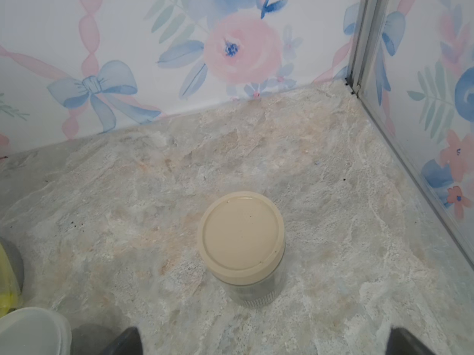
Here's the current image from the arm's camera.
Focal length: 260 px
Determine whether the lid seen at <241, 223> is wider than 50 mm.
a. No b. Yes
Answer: b.
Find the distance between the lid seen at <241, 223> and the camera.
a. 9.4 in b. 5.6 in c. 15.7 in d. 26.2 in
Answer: a.
